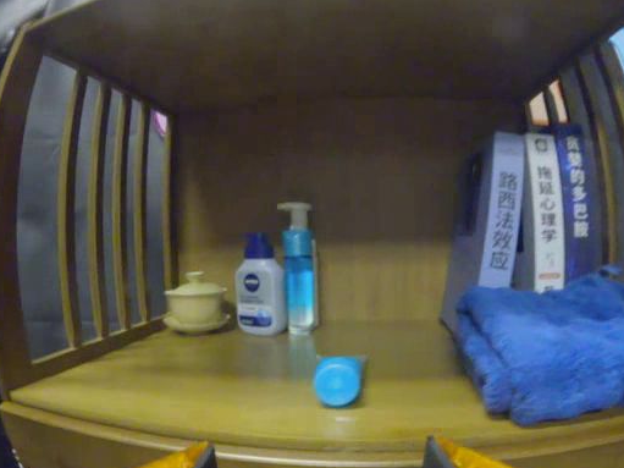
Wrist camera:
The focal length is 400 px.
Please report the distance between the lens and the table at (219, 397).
26.7 cm, roughly.
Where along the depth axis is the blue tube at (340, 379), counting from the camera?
Maybe 24.7 cm.
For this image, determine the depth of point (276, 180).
Maybe 58.7 cm.
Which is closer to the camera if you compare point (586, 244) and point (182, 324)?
Pretty sure it's point (586, 244).
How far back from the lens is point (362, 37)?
Point (362, 37) sits about 38.9 cm away.
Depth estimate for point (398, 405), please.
About 24.4 cm from the camera.
